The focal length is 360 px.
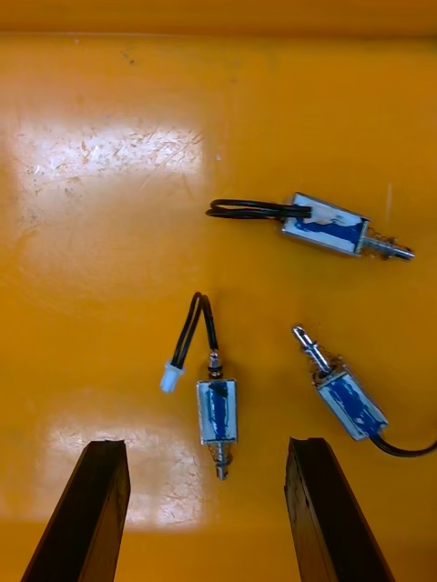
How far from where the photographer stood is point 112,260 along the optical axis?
0.482 ft

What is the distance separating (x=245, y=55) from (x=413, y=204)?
0.09 m

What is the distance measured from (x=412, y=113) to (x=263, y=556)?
0.21 m

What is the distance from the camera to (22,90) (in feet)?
0.45

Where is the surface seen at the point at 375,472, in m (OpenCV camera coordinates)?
(0.075, 0.086, 0.161)

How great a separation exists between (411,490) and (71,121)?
0.22 m

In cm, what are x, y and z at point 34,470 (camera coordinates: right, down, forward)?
(-8.3, 8.9, 16.7)

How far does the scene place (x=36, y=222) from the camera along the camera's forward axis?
14.5 centimetres

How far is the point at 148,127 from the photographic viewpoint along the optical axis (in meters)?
0.14

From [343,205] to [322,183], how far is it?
0.040 feet

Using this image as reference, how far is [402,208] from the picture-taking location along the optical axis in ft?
0.46

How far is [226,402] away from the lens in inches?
5.57

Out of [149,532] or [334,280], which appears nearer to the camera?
[334,280]

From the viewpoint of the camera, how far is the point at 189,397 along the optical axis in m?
0.16

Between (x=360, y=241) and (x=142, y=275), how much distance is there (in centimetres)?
8.5

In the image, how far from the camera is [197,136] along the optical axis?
13.7 cm

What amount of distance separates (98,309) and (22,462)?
8.6 centimetres

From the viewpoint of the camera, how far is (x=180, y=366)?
0.11m

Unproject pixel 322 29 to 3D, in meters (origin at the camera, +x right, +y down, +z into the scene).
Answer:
(0.040, -0.090, 0.126)

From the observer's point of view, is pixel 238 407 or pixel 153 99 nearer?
pixel 153 99

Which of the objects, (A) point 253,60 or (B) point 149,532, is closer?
(A) point 253,60
